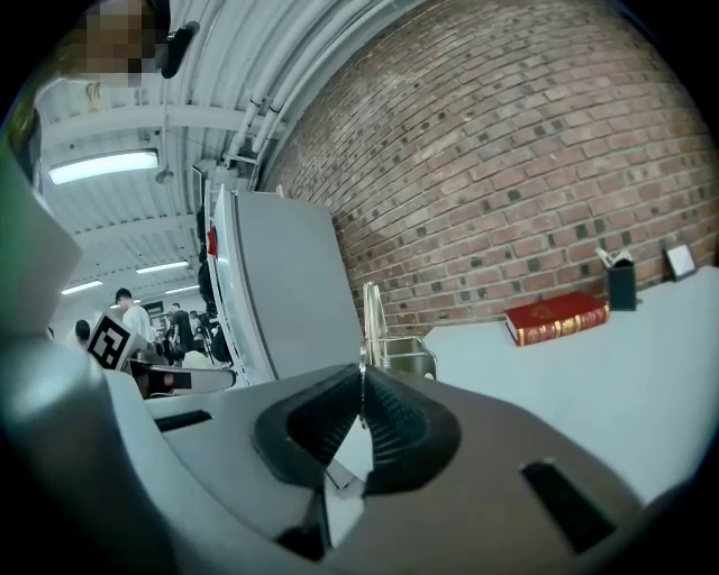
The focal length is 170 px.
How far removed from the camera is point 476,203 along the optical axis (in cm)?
48.4

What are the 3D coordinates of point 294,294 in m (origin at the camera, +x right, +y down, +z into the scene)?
(-0.263, 0.038, 0.659)

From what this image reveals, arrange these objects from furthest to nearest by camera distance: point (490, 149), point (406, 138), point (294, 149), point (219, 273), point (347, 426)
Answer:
point (294, 149), point (219, 273), point (406, 138), point (490, 149), point (347, 426)

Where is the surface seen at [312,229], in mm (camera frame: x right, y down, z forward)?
(-232, -275, 796)

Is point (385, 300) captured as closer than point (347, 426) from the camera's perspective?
No

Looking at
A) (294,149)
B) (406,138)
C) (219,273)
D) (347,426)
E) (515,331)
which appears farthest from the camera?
(294,149)

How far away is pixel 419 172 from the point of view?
0.592 meters

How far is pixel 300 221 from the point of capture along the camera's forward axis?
74.8 cm

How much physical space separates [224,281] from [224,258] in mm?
161

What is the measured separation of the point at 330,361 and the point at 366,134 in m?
1.133

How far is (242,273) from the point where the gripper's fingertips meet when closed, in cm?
58.2

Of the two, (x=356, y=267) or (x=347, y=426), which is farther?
(x=356, y=267)

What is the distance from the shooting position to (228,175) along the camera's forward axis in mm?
1413

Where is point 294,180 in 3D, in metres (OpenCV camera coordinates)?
(-0.541, -0.874, 1.224)

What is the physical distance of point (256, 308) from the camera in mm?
534

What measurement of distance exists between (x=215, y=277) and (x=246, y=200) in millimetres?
575

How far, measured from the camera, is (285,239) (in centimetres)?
67.5

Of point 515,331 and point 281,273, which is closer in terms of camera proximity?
point 515,331

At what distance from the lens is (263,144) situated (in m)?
1.158

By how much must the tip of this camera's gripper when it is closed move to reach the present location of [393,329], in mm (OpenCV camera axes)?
(177, 170, 726)

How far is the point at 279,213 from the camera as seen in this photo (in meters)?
0.669

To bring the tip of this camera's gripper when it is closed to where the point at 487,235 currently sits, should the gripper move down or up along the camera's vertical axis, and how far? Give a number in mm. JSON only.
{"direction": "up", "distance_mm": 224}

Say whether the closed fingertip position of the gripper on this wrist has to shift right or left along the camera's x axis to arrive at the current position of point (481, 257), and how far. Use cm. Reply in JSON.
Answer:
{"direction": "right", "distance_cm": 42.8}

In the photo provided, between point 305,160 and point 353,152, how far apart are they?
21.23 inches

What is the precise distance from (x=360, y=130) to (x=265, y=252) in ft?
2.640

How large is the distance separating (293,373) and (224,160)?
7.326ft

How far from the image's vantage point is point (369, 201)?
78.8 cm
